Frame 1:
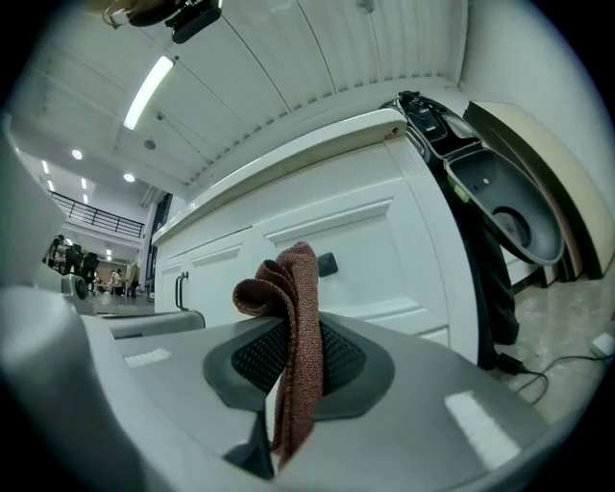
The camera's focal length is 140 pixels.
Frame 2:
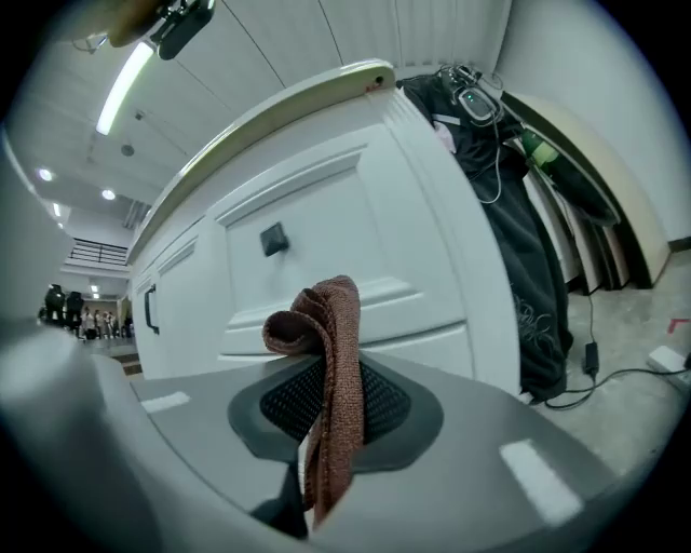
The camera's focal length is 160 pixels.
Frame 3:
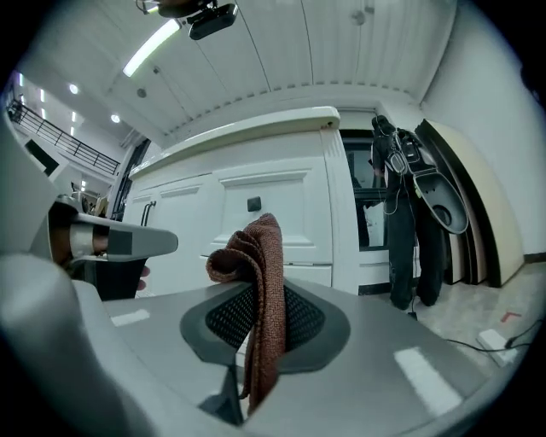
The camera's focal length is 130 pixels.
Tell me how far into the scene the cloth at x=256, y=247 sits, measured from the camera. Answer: 9.7 cm
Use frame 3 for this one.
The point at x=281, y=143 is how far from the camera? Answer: 30.5 cm
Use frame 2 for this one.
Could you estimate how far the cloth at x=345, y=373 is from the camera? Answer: 8.1 cm
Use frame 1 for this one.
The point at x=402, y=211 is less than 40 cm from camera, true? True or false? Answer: true
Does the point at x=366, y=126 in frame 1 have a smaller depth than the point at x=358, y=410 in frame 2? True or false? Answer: false
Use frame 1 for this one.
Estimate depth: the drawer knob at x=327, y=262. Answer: 20.0 cm
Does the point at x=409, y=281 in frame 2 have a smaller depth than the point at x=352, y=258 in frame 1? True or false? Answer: true
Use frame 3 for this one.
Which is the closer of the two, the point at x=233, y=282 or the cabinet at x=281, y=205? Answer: the point at x=233, y=282
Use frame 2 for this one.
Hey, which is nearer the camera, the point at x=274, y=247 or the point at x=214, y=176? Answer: the point at x=274, y=247
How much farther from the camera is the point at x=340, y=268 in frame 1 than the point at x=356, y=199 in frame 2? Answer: 5.8 cm
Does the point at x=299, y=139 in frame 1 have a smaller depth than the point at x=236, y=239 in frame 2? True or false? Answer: false
